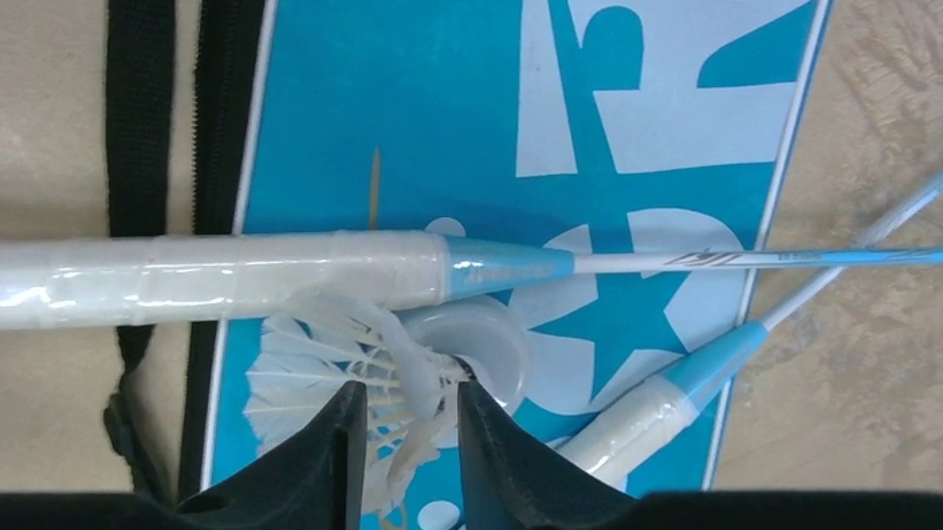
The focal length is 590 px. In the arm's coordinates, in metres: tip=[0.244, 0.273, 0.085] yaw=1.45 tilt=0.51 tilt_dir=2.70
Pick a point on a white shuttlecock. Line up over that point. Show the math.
White shuttlecock: at (338, 341)
Going straight down, the gripper lands at: (396, 344)
Error right in the image ~ -0.017 m
Error up in the image ~ 0.000 m
Image right, in the arm's axes = (cos(yaw), sin(yaw)) = (cos(1.45), sin(1.45)) = (0.121, 0.993)
Image up, in the arm's axes = (-sin(yaw), cos(yaw)) = (-0.993, 0.121)
Move = error right * image right + error up * image up = -0.017 * (0.121, 0.993) + 0.000 * (-0.993, 0.121) = (-0.002, -0.017) m
New position = tip + move = (0.244, 0.273) + (-0.002, -0.017) = (0.242, 0.256) m
Distance to move = sqrt((-0.002)**2 + (-0.017)**2) = 0.017 m
Lined up to begin with (within 0.02 m)? 0.017 < 0.02, so yes
